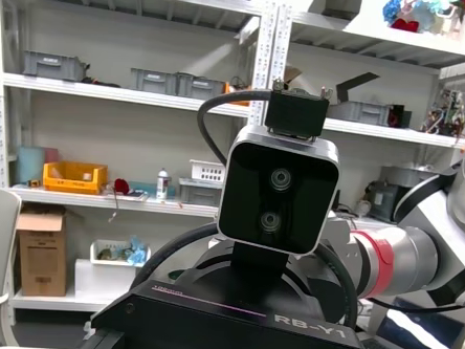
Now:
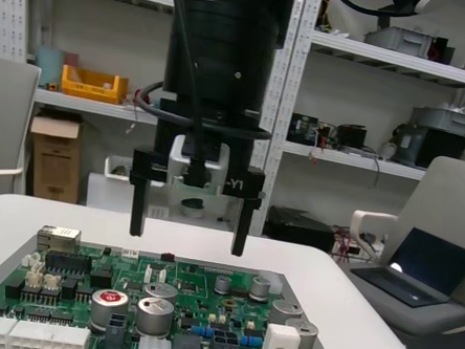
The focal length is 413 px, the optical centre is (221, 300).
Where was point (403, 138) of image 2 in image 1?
[376, 196]
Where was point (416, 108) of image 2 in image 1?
[384, 167]
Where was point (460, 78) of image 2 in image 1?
[420, 139]
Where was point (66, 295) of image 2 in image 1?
out of view
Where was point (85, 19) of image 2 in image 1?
[62, 116]
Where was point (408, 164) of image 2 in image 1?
[384, 219]
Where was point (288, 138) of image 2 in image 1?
hidden
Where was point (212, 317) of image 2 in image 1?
out of view
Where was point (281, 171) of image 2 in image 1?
hidden
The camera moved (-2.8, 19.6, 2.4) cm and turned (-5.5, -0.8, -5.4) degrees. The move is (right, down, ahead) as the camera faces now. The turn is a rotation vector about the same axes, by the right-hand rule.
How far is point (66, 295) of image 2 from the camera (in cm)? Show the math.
Same point in image 1: out of view, so can't triangulate
Depth by eye: about 22.6 cm
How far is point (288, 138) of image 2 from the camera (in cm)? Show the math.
Same point in image 1: hidden, so can't triangulate
Depth by eye: about 250.8 cm
